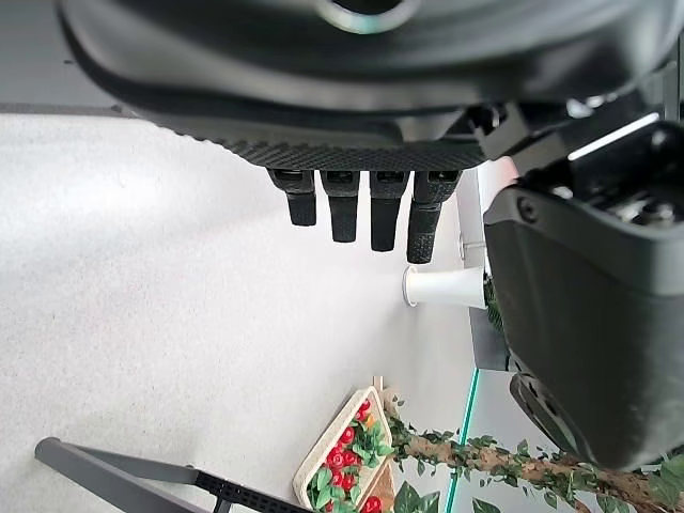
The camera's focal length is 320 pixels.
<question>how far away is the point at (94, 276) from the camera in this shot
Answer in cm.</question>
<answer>59</answer>
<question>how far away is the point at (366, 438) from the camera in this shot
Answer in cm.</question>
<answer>118</answer>
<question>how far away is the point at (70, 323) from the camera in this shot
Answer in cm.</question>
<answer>56</answer>
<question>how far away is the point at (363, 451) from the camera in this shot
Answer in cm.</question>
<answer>116</answer>
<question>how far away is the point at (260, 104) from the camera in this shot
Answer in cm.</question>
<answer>5</answer>
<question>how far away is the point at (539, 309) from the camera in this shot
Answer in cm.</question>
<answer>7</answer>
